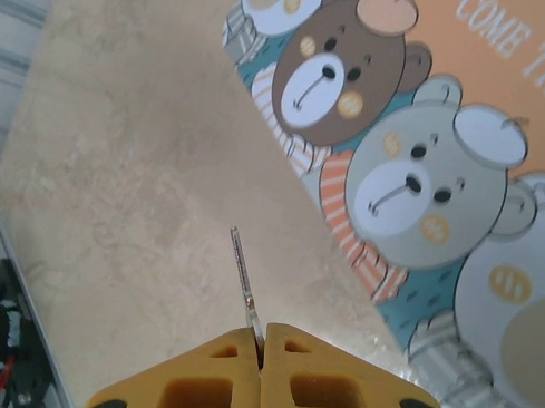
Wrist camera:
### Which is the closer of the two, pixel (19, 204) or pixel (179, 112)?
pixel (179, 112)

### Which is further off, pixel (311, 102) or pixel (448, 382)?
pixel (311, 102)

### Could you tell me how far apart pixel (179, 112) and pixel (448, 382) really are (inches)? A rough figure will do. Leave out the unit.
11

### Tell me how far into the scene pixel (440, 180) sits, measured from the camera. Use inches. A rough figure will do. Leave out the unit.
4

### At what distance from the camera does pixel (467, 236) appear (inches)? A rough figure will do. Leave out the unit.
4

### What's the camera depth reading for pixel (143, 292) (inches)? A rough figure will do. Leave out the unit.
13

